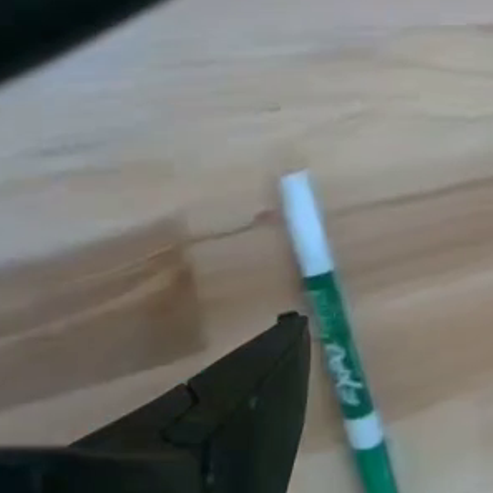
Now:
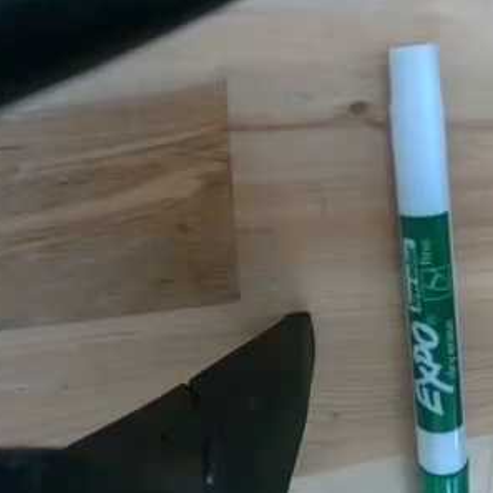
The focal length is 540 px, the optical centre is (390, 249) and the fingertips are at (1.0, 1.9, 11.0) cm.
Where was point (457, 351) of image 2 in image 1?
[359, 359]
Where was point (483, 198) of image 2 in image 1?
[353, 257]
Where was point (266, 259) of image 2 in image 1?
[219, 320]
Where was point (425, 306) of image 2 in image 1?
[332, 332]
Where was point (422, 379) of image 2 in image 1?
[339, 383]
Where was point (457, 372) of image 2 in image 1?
[362, 373]
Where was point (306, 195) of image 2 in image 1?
[241, 274]
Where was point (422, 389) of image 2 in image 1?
[340, 390]
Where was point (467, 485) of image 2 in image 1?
[387, 456]
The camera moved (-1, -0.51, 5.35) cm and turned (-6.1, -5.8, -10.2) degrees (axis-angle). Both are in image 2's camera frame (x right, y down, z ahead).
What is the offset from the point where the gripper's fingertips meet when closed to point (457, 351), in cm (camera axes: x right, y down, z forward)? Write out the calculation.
In image 1: (359, 359)
Lens distortion: small
With the camera's turn undone = (359, 359) rotated by (6.1, 5.8, 10.2) degrees = (400, 298)
Parallax in x = 400 - 457 = -57 px
Pixels from centre = 400 - 390 = 10 px
Depth = (focal length × move right - pixels from centre × move ahead) / parallax = (540 × (-1) - 10 × 5.35) / (-57) = (-540 - 53.5) / (-57) = -593.5 / (-57) = 10.4 cm
Right of the camera = (x - centre x) × depth / focal length = (457 - 390) × 10.4 / 540 = 1.3 cm
Down from the camera = (y - centre y) × depth / focal length = (351 - 249) × 10.4 / 540 = 2.0 cm
From the fingertips = (right, down, depth) - fingertips = (1.3, 2.0, 10.4) - (1.0, 1.9, 11.0) = (0.3, 0.1, -0.6) cm
Would closing now pinch that exact spot? yes
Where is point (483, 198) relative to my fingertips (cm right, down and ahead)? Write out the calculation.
In image 1: (353, 257)
Lens distortion: small
With the camera's turn undone = (353, 257) rotated by (6.1, 5.8, 10.2) degrees = (412, 198)
Parallax in x = 412 - 483 = -71 px
Pixels from centre = 412 - 390 = 22 px
Depth = (focal length × move right - pixels from centre × move ahead) / parallax = (540 × (-1) - 22 × 5.35) / (-71) = (-540 - 117.7) / (-71) = -657.7 / (-71) = 9.3 cm
Right of the camera = (x - centre x) × depth / focal length = (483 - 390) × 9.3 / 540 = 1.6 cm
Down from the camera = (y - centre y) × depth / focal length = (198 - 249) × 9.3 / 540 = -0.9 cm
From the fingertips = (right, down, depth) - fingertips = (1.6, -0.9, 9.3) - (1.0, 1.9, 11.0) = (0.6, -2.8, -1.7) cm
Would closing now pinch that exact spot? no
